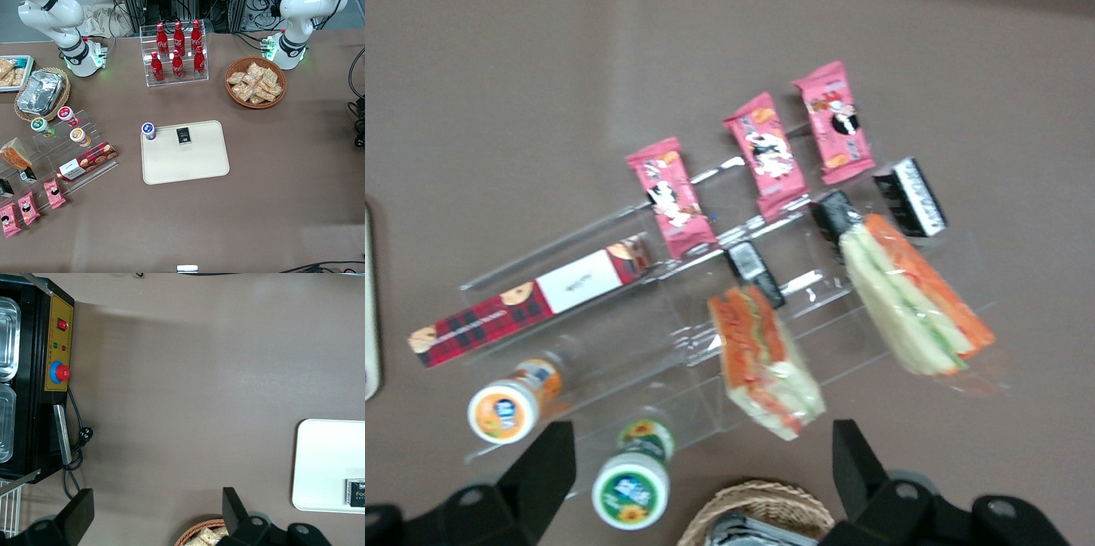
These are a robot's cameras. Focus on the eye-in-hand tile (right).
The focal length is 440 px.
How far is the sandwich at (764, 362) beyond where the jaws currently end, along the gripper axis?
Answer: 5.9 in
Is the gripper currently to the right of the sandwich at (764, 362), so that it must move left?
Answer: no
